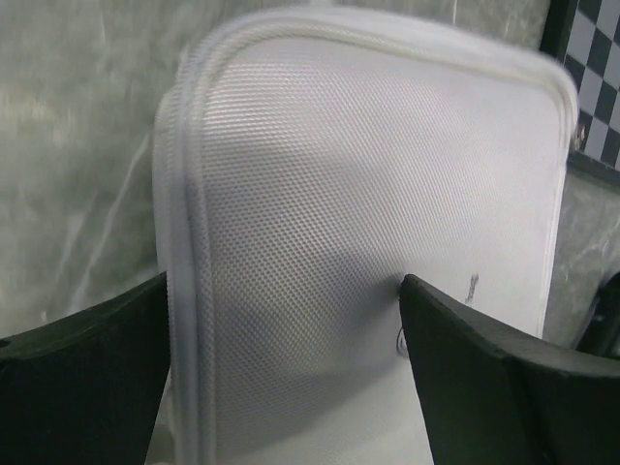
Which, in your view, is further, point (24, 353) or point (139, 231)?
point (139, 231)

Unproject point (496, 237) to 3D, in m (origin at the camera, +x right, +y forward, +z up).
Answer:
(0.088, 0.177, -0.001)

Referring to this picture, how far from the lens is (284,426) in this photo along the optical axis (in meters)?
0.141

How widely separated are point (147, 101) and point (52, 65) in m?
0.040

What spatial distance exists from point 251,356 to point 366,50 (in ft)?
0.373

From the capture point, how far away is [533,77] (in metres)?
0.174

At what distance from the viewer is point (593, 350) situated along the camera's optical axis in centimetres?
45.3

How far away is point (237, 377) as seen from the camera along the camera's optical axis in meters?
0.127

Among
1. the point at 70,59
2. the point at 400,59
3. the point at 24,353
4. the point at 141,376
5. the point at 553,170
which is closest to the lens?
the point at 24,353

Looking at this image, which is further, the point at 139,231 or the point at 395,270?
the point at 139,231

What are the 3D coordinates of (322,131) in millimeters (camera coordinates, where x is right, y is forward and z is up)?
(5, 127, 35)

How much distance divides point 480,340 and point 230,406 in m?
0.086

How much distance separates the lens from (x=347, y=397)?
15.1 centimetres

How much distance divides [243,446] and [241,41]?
13.7 cm

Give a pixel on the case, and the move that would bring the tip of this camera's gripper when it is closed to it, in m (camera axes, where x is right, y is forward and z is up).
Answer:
[369,195], offset (0.028, -0.011, 0.032)

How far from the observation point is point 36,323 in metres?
0.177

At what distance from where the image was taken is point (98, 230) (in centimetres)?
18.4

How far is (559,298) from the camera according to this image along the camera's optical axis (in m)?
0.433
